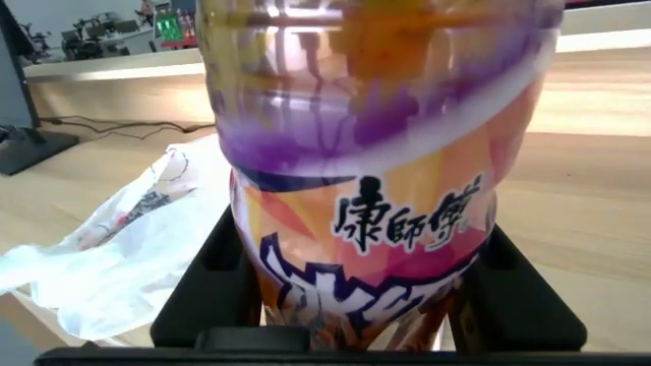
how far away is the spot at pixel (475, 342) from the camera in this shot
That's 0.077 m.
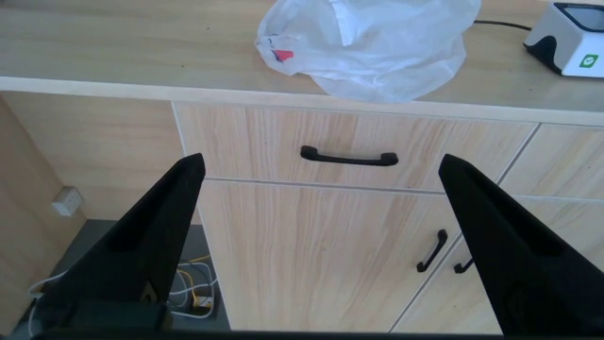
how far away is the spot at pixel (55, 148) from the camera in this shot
That's 0.987 m.
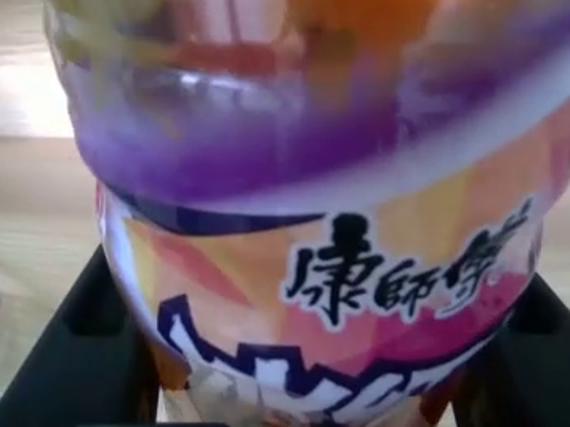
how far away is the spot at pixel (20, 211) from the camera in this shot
That's 0.362 m.
